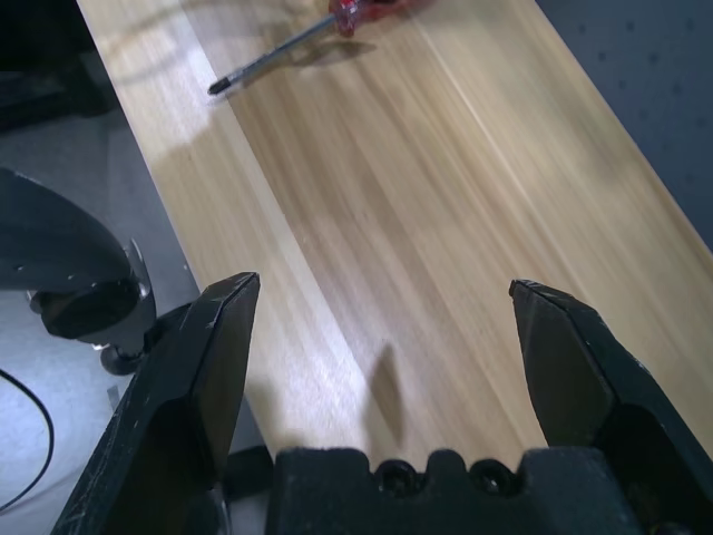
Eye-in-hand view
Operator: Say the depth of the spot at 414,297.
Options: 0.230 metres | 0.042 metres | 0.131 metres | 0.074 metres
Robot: 0.230 metres
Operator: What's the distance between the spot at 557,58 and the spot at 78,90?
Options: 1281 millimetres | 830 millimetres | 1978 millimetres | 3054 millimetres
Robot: 830 millimetres
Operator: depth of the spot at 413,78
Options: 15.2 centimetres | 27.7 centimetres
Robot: 27.7 centimetres
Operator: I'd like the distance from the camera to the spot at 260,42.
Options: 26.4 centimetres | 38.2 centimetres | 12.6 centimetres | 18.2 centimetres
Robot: 26.4 centimetres
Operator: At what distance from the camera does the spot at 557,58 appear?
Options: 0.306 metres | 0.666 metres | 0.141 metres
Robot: 0.306 metres
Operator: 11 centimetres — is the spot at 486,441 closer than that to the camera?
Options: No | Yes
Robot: No
